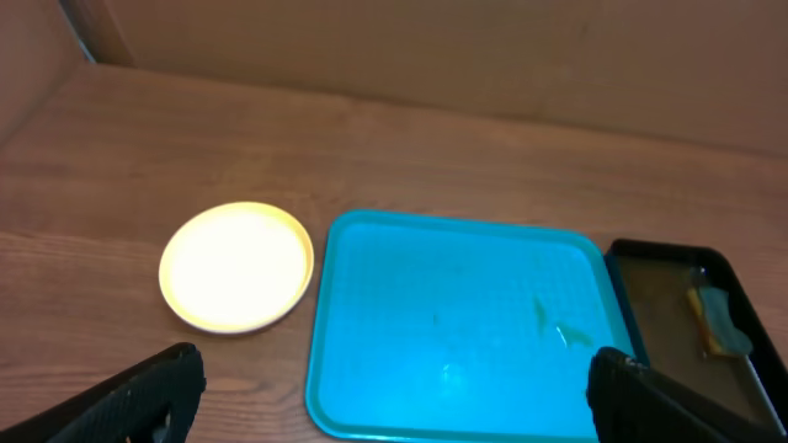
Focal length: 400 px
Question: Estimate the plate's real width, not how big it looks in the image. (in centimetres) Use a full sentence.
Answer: Edge to edge, the plate spans 18.3 cm.

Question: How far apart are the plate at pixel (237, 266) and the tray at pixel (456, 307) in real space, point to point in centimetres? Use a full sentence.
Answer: The real-world distance between the plate and the tray is approximately 29.4 cm.

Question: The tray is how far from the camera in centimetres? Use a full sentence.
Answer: The distance between the camera and the tray comes out to 53.1 cm.

